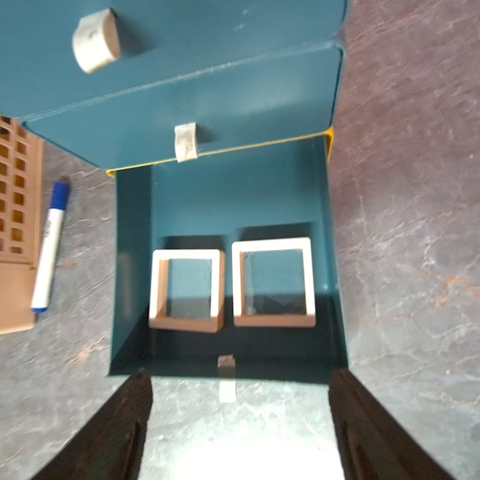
From the tips of the fingers, how far forward along the approach axis is the blue cap at column 61, row 191?

Approx. 250 millimeters

The blue cap at column 61, row 191 right of the gripper?

No

Align with the yellow strip: left or right?

Right

How far does the TCP still need to travel forward to reach the level of the yellow strip?

Approx. 137 millimeters

